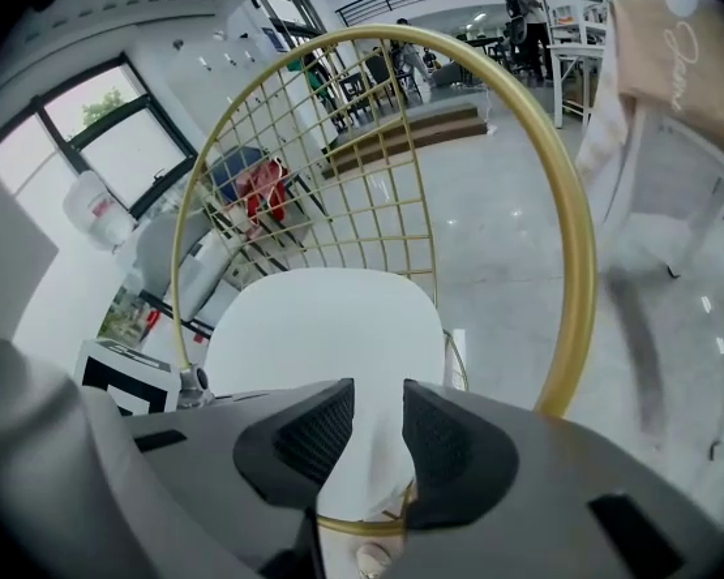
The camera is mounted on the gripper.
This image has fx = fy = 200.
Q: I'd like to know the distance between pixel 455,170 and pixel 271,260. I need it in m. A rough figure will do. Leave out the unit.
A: 1.3
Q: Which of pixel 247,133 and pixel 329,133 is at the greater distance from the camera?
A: pixel 329,133
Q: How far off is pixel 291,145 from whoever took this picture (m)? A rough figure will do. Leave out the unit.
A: 1.6
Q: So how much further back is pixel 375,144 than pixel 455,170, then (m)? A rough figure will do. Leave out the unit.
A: 0.7
